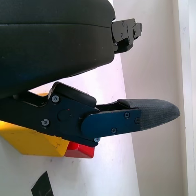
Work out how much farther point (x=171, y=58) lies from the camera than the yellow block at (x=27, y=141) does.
390 millimetres
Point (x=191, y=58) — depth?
520 millimetres
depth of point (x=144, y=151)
655 millimetres
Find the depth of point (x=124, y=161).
530 millimetres
